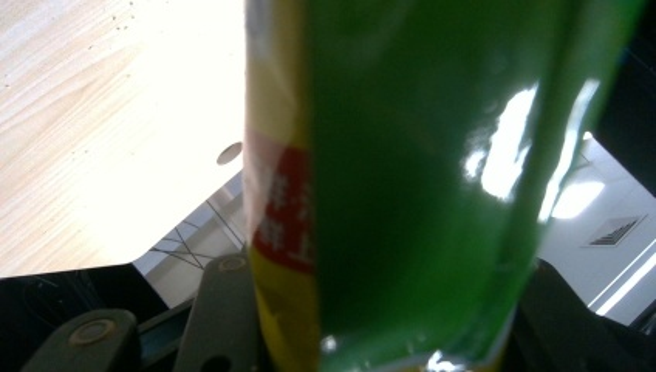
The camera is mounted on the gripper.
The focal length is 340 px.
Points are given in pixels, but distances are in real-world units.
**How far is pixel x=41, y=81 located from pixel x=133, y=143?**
Approx. 12.2 centimetres.

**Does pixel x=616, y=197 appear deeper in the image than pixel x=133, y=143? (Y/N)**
Y.

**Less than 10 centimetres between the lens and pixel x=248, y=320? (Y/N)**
Y.

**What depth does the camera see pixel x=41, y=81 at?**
Approx. 21.2 centimetres.

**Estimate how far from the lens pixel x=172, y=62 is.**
Approx. 28.1 centimetres.

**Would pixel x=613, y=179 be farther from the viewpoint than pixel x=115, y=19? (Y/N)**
Y.

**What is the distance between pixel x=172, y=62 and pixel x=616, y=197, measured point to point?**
Approx. 291.3 centimetres.

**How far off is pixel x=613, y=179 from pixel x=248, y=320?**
Approx. 297.9 centimetres.

